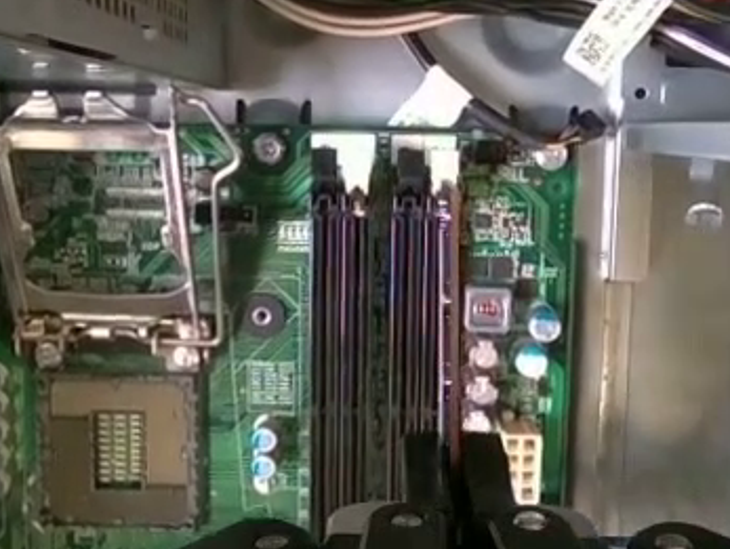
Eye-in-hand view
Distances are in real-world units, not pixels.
Q1. How long would a straight line from point 74,312 to point 388,352 be?
A1. around 8.0cm

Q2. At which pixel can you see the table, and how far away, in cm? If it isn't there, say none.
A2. none

Q3. Point to the green motherboard, then give the depth in cm. If it isn't there, say none.
A3. 135,329, 21.4cm

Q4. distance camera point 30,192
A4. around 21.4cm

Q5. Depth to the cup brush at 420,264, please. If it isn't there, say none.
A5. none

